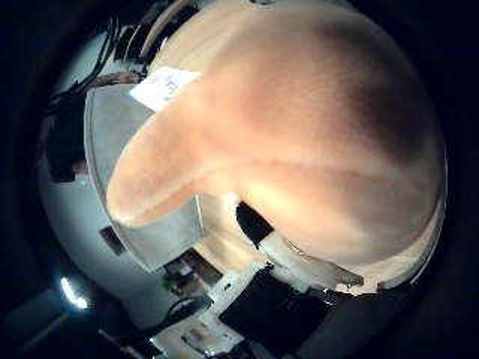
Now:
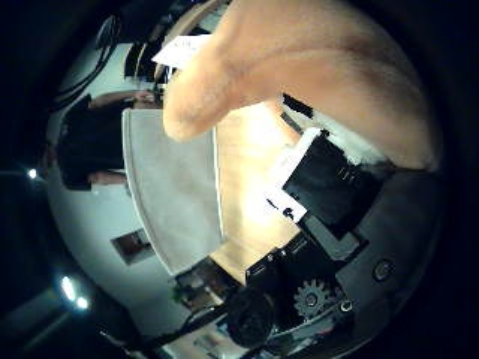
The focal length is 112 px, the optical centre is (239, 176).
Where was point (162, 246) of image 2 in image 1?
[134, 243]
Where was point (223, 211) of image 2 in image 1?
[202, 203]
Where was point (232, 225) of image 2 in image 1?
[212, 218]
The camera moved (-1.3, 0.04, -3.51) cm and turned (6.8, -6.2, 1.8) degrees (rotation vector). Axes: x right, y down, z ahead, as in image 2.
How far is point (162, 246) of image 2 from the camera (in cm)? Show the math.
Match in image 1: (134, 243)
Lens distortion: too large to triangulate
Estimated depth ≈ 15.3 cm
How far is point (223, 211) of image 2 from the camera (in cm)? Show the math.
Match in image 1: (202, 203)
Lens distortion: small
Corrected for the turn = (202, 203) rotated by (-6.8, 6.2, -1.8) degrees = (215, 218)
Disparity in x = 215 - 223 = -8 px, too small to triangulate
Estimated depth ≈ 25.0 cm
